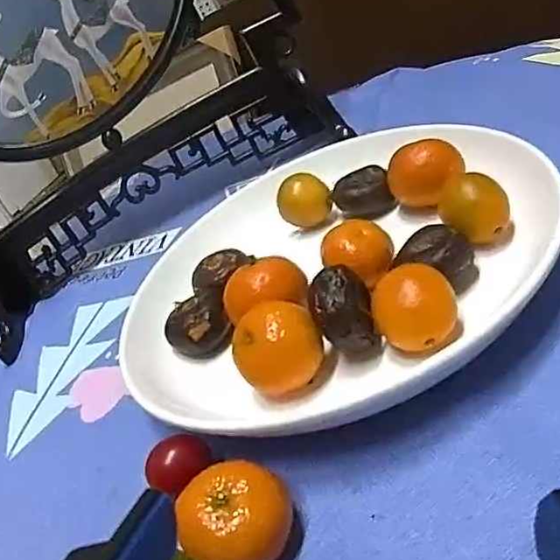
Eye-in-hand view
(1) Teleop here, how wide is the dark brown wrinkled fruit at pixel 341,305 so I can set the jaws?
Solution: about 2.5 cm
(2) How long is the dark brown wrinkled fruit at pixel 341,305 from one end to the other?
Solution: about 3.9 cm
